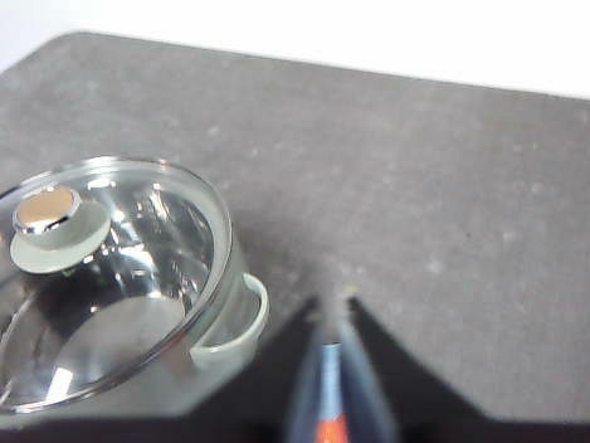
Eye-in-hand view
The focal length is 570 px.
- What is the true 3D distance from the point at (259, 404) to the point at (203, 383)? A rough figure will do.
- about 349 millimetres
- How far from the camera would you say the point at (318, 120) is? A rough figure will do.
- about 763 millimetres
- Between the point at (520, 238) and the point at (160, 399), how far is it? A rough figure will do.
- about 383 millimetres
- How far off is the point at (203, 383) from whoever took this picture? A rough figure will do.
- about 415 millimetres
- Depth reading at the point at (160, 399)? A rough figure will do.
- about 393 millimetres
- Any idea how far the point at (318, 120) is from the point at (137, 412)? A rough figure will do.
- about 478 millimetres
